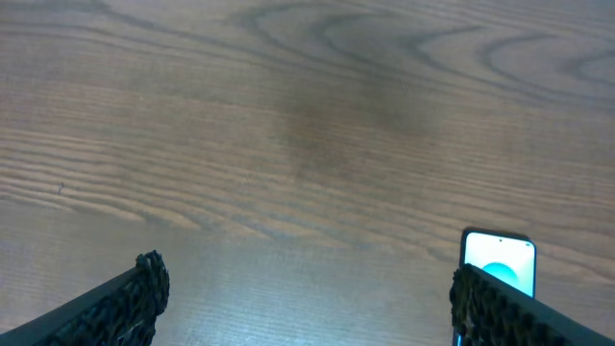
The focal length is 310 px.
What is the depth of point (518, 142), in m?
0.355
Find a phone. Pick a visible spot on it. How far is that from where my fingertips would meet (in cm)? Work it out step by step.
Where the fingertips would meet: at (306, 284), depth ≈ 9.5 cm
Phone: at (496, 250), depth ≈ 32.1 cm
Ahead = object depth - fingertip depth = 32.1 - 9.5 = 22.6 cm
Right of the fingertips ≈ 19.5 cm
Down from the fingertips ≈ 4.6 cm
Total distance = √(ahead² + right² + down²) = √(22.6² + 19.5² + 4.6²) = 30.2 cm
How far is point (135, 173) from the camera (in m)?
0.340
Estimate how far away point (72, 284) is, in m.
0.317
